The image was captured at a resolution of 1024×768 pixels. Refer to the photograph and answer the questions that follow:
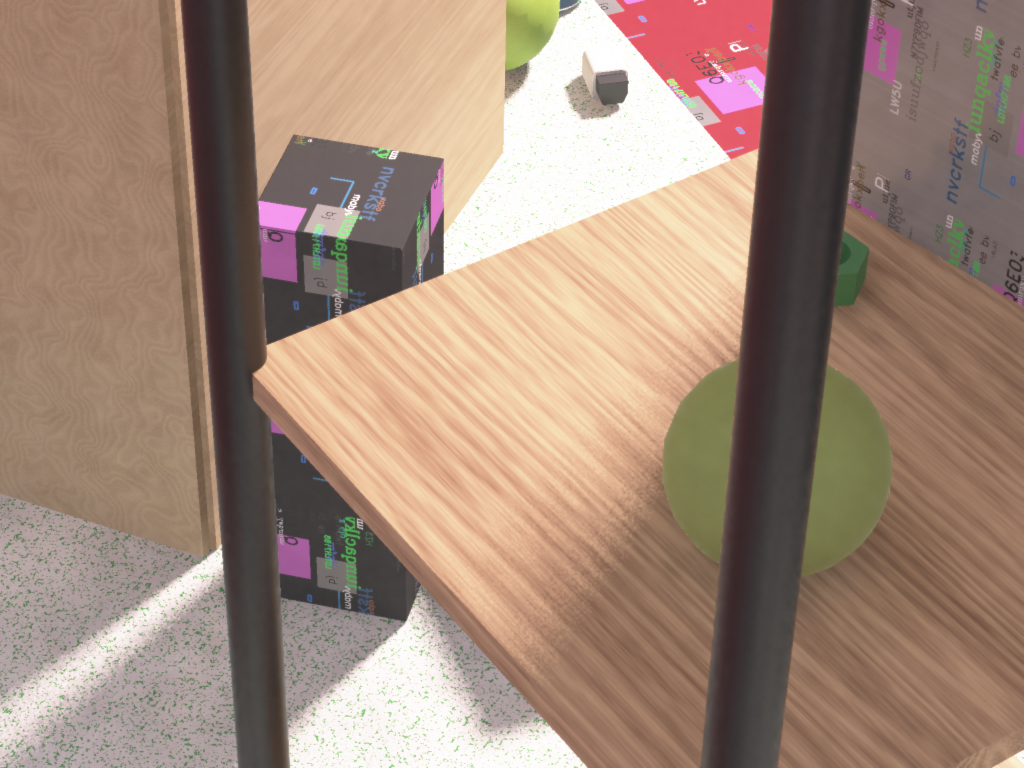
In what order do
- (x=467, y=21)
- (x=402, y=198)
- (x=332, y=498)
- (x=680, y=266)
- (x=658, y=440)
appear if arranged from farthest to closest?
(x=467, y=21), (x=332, y=498), (x=402, y=198), (x=680, y=266), (x=658, y=440)

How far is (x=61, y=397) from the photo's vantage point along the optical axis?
1.214m

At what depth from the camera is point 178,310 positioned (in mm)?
1149

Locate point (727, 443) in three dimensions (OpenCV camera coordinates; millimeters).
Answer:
(61, 17, 754)

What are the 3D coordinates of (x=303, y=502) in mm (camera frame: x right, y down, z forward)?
(-92, 52, 1181)

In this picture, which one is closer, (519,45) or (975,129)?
(975,129)

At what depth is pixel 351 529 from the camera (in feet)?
3.885

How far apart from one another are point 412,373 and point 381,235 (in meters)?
0.232

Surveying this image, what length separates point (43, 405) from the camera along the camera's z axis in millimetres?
1223

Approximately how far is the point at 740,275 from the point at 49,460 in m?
0.459

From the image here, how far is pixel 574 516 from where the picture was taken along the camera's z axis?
80.8 cm

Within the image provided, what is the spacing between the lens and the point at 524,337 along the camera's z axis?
34.35 inches

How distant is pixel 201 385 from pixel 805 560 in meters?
0.477

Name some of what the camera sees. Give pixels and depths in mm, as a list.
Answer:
- plug (605,74): 1522 mm

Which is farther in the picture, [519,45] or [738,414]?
[519,45]

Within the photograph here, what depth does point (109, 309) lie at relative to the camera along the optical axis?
45.90 inches

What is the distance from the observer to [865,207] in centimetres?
92.4

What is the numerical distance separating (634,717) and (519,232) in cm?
71.3
